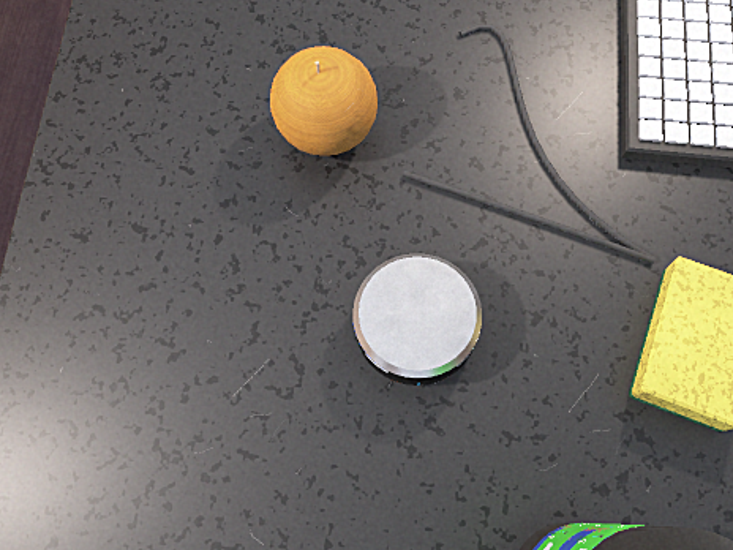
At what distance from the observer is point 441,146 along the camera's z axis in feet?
1.711

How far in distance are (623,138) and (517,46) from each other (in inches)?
4.59

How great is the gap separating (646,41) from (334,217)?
0.284 meters

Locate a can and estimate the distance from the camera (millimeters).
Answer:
(417, 318), 440 millimeters

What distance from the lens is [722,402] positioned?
1.378 ft

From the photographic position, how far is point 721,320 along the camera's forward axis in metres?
0.437

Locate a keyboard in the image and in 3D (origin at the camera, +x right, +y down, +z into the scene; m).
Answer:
(705,29), at (0.270, -0.196, 0.527)

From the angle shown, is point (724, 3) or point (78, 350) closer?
point (78, 350)

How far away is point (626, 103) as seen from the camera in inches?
20.19

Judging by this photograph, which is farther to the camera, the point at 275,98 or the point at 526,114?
the point at 526,114

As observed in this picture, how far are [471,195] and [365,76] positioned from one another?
0.378ft

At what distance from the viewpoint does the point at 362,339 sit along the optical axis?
43.9 cm

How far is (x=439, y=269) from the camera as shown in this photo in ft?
1.480

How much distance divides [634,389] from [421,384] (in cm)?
14.0

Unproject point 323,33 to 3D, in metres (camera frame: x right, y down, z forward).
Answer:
(-0.036, -0.200, 0.561)

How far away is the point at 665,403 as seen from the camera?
0.431 m

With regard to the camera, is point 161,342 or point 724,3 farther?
point 724,3

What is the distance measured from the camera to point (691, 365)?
1.406ft

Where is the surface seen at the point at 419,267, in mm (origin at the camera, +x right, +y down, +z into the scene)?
(36, -5, 452)

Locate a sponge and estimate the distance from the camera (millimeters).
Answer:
(702, 345), 432 millimeters
